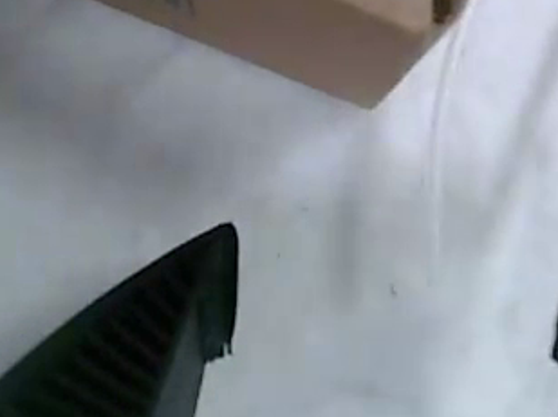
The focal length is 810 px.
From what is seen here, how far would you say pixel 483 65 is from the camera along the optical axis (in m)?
0.157

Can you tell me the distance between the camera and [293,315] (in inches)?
6.01

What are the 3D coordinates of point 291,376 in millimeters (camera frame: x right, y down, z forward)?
(2, 31, 151)

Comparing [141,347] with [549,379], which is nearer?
[141,347]

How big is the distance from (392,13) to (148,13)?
0.064 meters

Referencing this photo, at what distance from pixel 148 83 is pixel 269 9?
4.7 centimetres

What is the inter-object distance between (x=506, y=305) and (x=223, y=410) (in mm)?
56

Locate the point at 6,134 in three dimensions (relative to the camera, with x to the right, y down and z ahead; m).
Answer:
(-0.052, -0.014, 0.157)

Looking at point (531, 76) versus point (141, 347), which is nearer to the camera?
point (141, 347)

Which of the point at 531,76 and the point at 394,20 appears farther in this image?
the point at 531,76

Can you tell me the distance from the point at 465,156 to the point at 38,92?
0.083 meters

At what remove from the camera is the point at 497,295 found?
6.01 inches

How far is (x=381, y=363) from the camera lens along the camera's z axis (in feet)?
0.497

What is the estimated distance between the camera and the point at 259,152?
0.157 meters

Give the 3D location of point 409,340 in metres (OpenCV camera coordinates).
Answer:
(0.024, 0.024, 0.152)

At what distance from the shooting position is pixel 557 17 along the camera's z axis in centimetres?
15.8

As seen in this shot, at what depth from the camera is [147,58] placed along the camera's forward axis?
159mm

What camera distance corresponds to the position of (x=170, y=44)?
0.159 metres

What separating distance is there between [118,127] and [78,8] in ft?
0.083

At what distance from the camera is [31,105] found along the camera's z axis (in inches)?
6.20

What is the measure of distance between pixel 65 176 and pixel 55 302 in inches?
0.94
